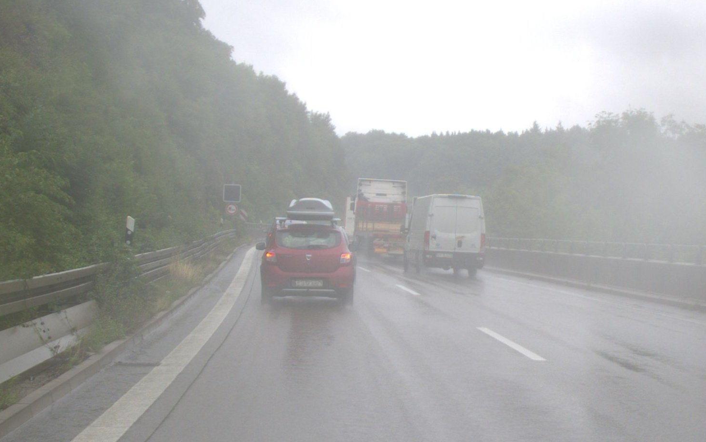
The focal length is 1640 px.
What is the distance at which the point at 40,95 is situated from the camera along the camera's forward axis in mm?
34602

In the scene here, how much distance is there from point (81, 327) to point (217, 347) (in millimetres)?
2287

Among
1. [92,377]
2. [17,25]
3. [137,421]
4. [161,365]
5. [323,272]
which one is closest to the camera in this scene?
[137,421]

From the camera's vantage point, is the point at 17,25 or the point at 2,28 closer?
the point at 2,28

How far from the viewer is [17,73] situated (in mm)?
34256

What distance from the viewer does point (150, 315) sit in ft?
67.7

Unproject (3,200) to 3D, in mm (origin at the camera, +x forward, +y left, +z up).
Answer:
(23386, 4952, 291)

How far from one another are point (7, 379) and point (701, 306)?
67.7 ft

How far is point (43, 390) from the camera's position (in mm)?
13898

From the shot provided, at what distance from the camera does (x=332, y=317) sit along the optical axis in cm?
2909

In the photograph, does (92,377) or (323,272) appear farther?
(323,272)

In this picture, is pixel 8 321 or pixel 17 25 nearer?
pixel 8 321

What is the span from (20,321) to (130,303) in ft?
17.2

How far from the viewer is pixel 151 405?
13540 mm

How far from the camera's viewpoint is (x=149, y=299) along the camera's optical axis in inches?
893

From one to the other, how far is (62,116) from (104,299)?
13.4 metres

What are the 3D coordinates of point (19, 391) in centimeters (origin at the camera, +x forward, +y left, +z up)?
(1329, 269, -136)

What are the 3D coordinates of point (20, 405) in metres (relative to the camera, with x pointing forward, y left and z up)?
(12.58, 2.54, -1.40)

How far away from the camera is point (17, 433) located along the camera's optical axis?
11210 millimetres

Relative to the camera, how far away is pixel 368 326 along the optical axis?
79.7 ft

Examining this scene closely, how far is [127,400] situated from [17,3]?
2494 centimetres

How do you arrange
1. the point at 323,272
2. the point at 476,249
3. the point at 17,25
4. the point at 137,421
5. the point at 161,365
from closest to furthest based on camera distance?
the point at 137,421 < the point at 161,365 < the point at 323,272 < the point at 17,25 < the point at 476,249

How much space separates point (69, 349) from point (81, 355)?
0.68 meters
